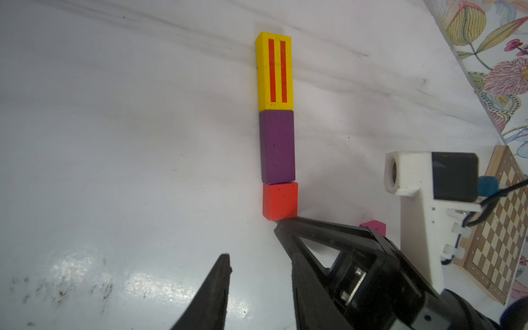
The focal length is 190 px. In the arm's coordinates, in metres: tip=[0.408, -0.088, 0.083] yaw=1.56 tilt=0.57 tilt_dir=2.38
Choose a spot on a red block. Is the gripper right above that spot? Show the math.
Red block: at (279, 205)
Where the gripper would land: (228, 217)
Gap right in the image: about 0.042 m
Gap up in the image: about 0.009 m
Image right, in the arm's axes = (cos(yaw), sin(yaw)) = (cos(1.56), sin(1.56)) = (0.011, 1.000)
Image up, in the arm's axes = (-sin(yaw), cos(yaw)) = (-1.000, 0.011)
Move = gap right * image right + gap up * image up = 0.042 * (0.011, 1.000) + 0.009 * (-1.000, 0.011) = (-0.009, 0.042) m
New position = tip + move = (0.408, -0.088) + (-0.009, 0.042) = (0.399, -0.046) m
Length of the move = sqrt((-0.009)^2 + 0.042^2) = 0.043 m
Lined up (within 0.02 m)? 0.043 >= 0.02, so no
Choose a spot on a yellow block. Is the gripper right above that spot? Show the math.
Yellow block: at (274, 45)
Where the gripper would land: (228, 217)
Gap right in the image: about 0.036 m
Gap up in the image: about 0.135 m
Image right, in the arm's axes = (cos(yaw), sin(yaw)) = (cos(1.56), sin(1.56)) = (0.011, 1.000)
Image up, in the arm's axes = (-sin(yaw), cos(yaw)) = (-1.000, 0.011)
Move = gap right * image right + gap up * image up = 0.036 * (0.011, 1.000) + 0.135 * (-1.000, 0.011) = (-0.135, 0.037) m
New position = tip + move = (0.408, -0.088) + (-0.135, 0.037) = (0.273, -0.051) m
Length of the move = sqrt((-0.135)^2 + 0.037^2) = 0.140 m
Lined up (within 0.02 m)? 0.140 >= 0.02, so no
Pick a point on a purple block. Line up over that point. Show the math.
Purple block: at (277, 146)
Where the gripper would land: (228, 217)
Gap right in the image: about 0.039 m
Gap up in the image: about 0.058 m
Image right, in the arm's axes = (cos(yaw), sin(yaw)) = (cos(1.56), sin(1.56)) = (0.011, 1.000)
Image up, in the arm's axes = (-sin(yaw), cos(yaw)) = (-1.000, 0.011)
Move = gap right * image right + gap up * image up = 0.039 * (0.011, 1.000) + 0.058 * (-1.000, 0.011) = (-0.058, 0.040) m
New position = tip + move = (0.408, -0.088) + (-0.058, 0.040) = (0.350, -0.048) m
Length of the move = sqrt((-0.058)^2 + 0.040^2) = 0.070 m
Lined up before the move (within 0.02 m)? 0.070 >= 0.02, so no
